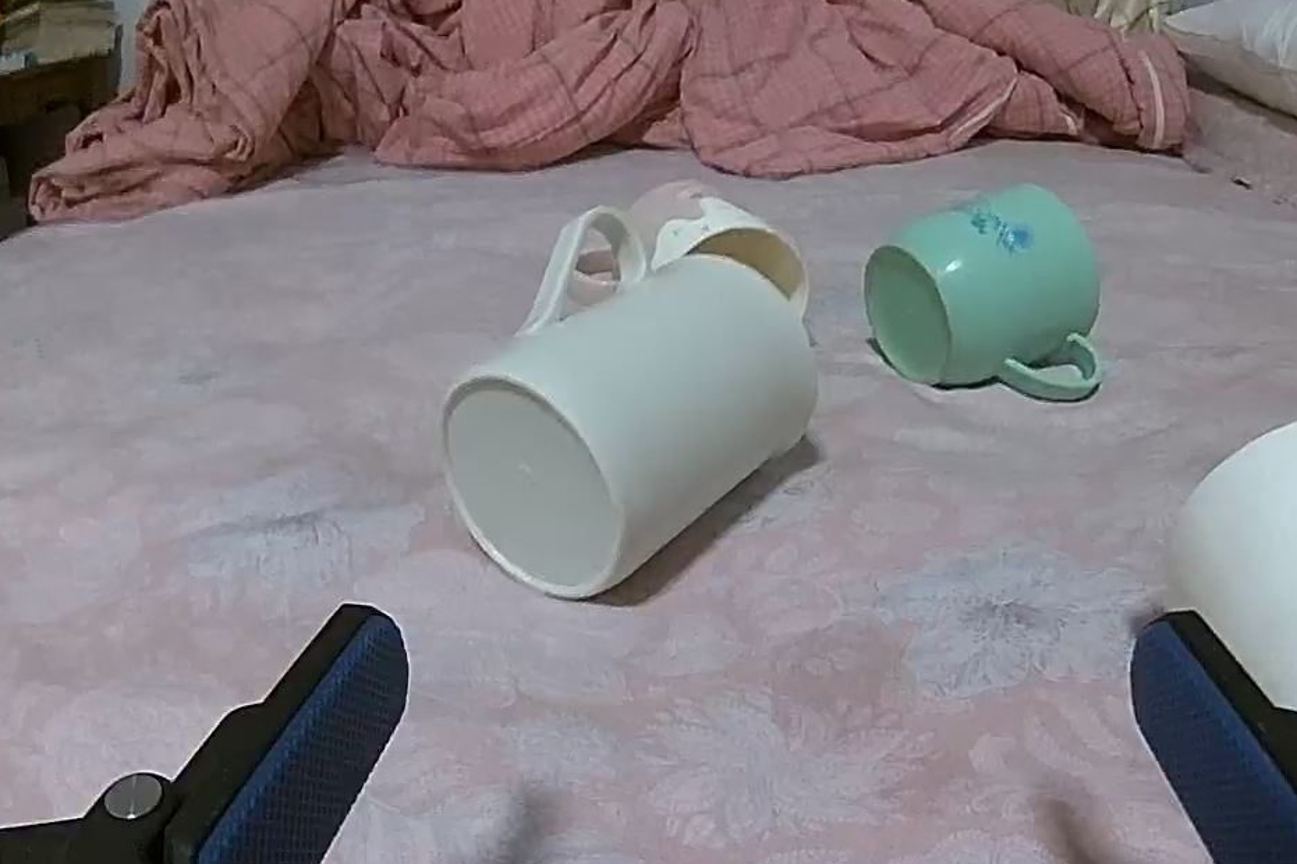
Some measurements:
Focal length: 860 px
Suppose the robot is aiming for the green mug at (980, 293) but is positioned above the white mug at (585, 443) by mistake. To fix this, should it move right or left?
Right

As the camera sees it, on which side, left or right, is the green mug at (980, 293) free to be touched without a sideways swipe also catching the white mug at (585, 443)?
Right

Pulled directly away from the camera, would the green mug at (980, 293) lead the way ahead of the white mug at (585, 443)?
Yes

